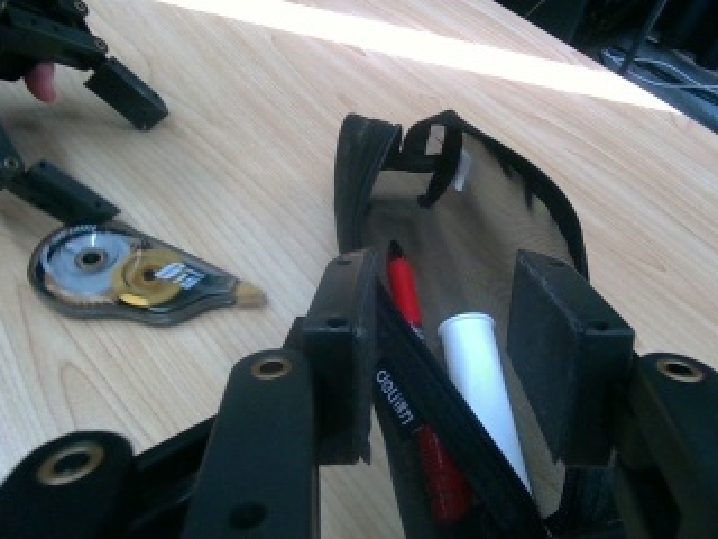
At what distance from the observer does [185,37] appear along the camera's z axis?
0.380m

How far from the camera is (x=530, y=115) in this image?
1.215ft

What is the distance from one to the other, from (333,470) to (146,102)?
0.230 metres

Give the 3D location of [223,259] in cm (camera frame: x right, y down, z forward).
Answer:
(-6.8, -0.5, 25.4)

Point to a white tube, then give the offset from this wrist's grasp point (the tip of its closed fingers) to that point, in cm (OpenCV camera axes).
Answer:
(481, 373), offset (3.3, 3.4, 8.5)

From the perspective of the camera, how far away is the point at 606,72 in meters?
0.429

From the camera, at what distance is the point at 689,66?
180.0 cm

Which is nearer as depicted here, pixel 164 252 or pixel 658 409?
pixel 658 409

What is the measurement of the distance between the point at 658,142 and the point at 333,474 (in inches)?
13.98

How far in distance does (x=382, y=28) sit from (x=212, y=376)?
1.140ft

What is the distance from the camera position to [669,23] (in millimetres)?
1805

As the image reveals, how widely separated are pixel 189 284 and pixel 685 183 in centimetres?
34.4

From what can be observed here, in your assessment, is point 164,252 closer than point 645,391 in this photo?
No

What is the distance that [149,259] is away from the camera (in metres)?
0.232

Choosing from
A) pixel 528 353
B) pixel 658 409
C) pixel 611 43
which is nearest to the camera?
pixel 658 409

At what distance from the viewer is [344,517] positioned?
0.184 metres

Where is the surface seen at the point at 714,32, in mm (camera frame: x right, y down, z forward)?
(1349, -899, 1739)

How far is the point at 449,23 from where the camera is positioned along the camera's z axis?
0.452m

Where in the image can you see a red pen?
(409,295)
